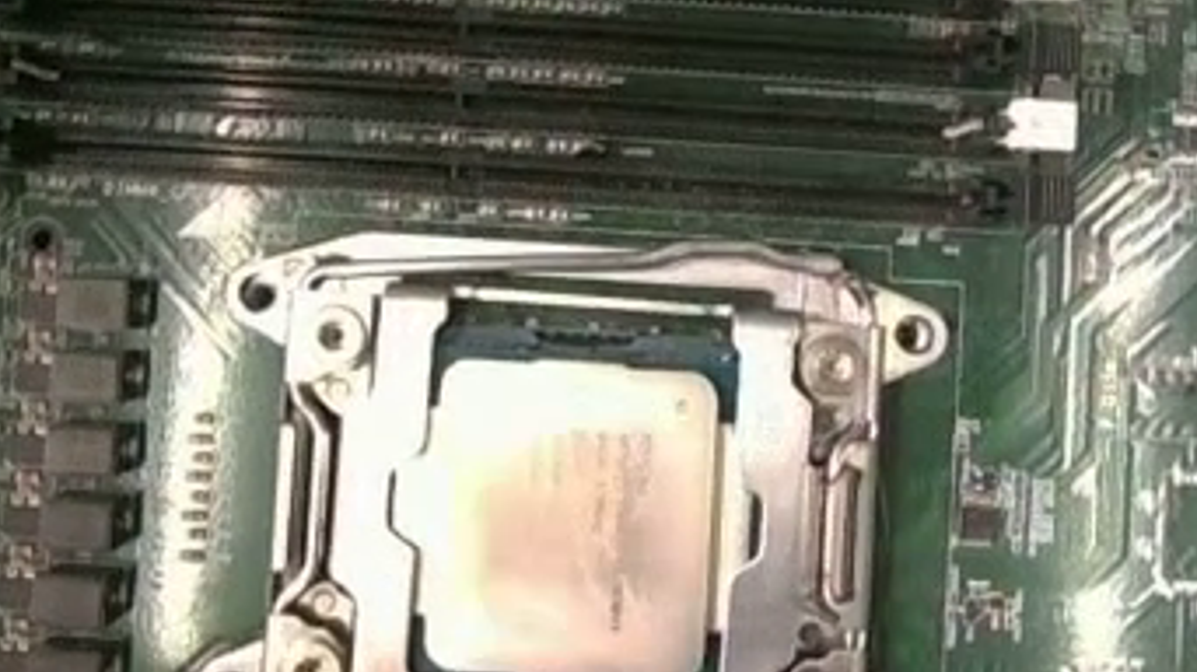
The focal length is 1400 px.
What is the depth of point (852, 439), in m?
0.19
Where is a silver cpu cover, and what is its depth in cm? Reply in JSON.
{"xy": [526, 516], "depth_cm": 19.0}
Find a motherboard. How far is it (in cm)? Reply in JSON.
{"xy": [159, 358], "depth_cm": 19.8}
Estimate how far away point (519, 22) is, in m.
0.20
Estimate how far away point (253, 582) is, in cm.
19.6
